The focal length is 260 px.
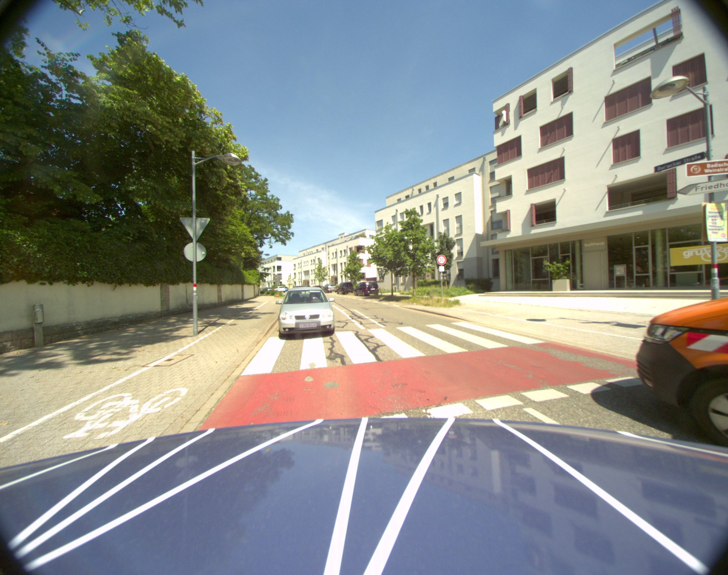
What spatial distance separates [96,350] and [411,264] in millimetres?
15845

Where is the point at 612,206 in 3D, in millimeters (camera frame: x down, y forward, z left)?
(-6011, 18341, -17703)

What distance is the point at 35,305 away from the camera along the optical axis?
6.69 m

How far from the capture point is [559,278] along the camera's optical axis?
57.1 feet

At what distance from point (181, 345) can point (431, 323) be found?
324 inches

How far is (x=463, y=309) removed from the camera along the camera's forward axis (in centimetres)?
1314

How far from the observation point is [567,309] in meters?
11.9

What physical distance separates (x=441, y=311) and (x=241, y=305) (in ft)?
48.2

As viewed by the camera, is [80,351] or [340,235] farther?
[340,235]

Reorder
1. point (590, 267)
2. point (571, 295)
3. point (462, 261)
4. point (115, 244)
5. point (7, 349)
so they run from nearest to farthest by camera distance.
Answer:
point (7, 349)
point (115, 244)
point (571, 295)
point (590, 267)
point (462, 261)

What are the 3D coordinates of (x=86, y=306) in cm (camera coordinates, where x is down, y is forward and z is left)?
(51, 798, 871)

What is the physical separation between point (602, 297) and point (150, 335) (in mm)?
20919

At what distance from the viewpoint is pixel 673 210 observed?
1425 cm

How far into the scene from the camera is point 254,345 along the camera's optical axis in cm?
725

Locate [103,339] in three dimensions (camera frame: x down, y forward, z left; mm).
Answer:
(1524, 7977, 8174)

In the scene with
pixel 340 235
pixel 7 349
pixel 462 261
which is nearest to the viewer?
pixel 7 349

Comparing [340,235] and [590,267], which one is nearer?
[590,267]

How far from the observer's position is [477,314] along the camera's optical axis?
11586mm

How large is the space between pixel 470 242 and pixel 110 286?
3111 centimetres

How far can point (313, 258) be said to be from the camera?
73733 mm

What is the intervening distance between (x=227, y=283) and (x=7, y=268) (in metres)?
12.6

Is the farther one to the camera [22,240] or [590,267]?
[590,267]

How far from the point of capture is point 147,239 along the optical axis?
32.3 feet
